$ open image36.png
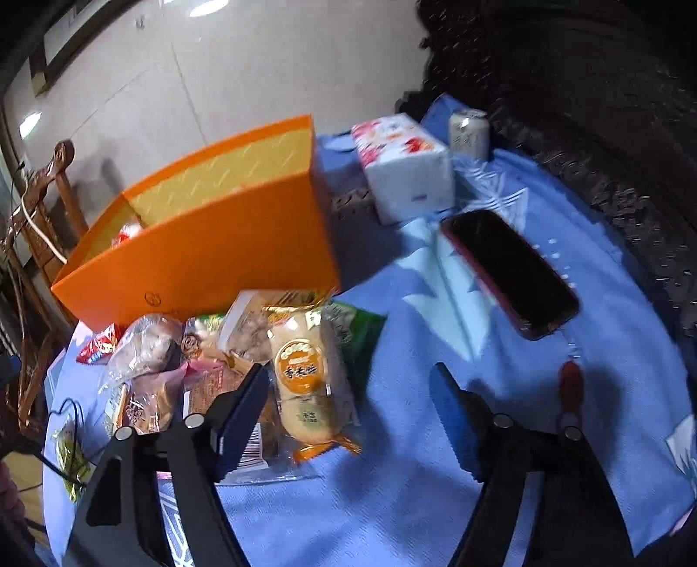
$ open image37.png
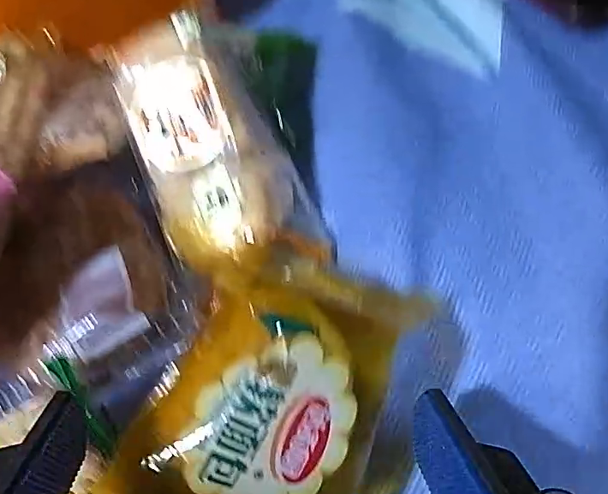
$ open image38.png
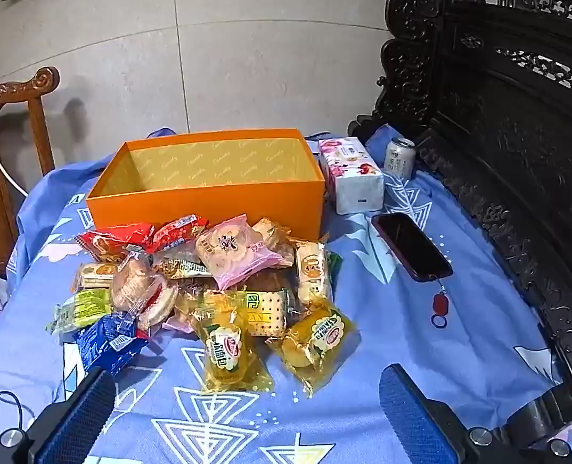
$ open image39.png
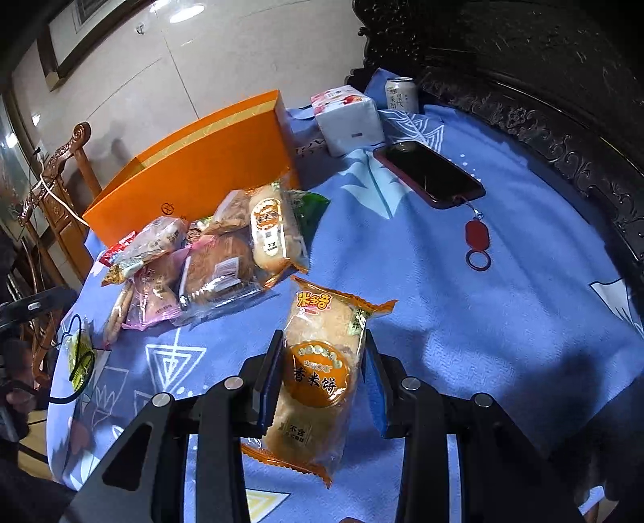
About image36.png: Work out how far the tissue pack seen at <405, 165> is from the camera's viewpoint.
approx. 23.4cm
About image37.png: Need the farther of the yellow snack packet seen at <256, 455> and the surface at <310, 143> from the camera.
the surface at <310, 143>
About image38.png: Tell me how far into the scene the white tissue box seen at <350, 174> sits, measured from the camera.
approx. 54.0cm
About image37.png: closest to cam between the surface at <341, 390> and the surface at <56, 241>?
the surface at <341, 390>
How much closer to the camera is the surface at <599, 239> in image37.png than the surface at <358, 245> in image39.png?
7.5cm
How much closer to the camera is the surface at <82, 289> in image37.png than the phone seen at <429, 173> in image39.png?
11.0cm
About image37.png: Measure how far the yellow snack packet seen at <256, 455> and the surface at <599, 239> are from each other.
approx. 11.6cm
